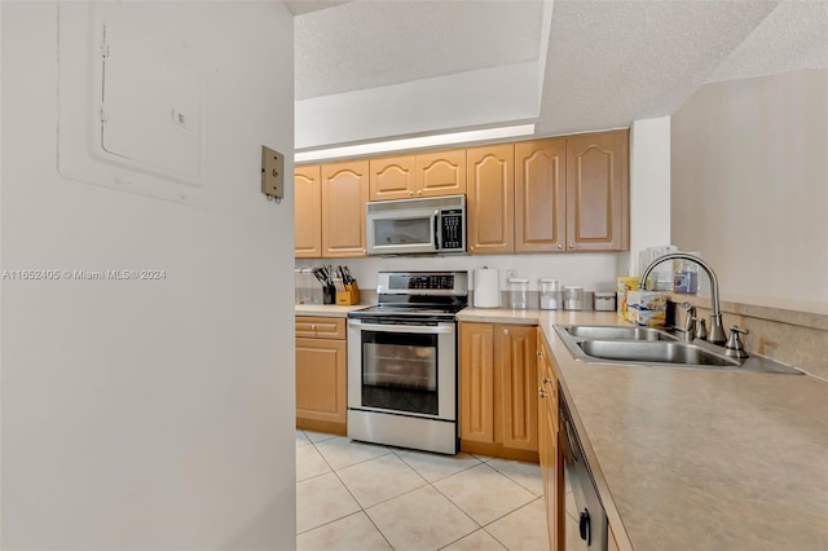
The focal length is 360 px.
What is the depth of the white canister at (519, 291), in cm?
272.3
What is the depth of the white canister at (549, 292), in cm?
259.4
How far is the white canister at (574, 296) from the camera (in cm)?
255.7
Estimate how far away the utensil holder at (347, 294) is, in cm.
300.0
